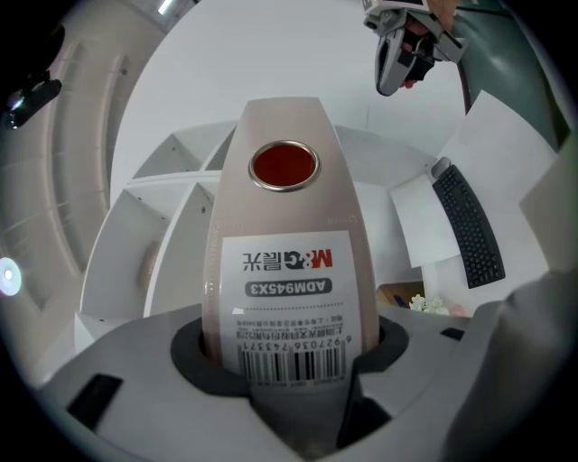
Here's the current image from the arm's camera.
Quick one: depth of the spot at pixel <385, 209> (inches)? about 24 inches
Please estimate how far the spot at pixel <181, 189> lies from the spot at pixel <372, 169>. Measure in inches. about 27 inches
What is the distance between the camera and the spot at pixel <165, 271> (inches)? about 7 inches
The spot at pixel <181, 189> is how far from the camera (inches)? about 10 inches
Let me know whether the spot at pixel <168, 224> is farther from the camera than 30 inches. no
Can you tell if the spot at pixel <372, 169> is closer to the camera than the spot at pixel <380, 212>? yes
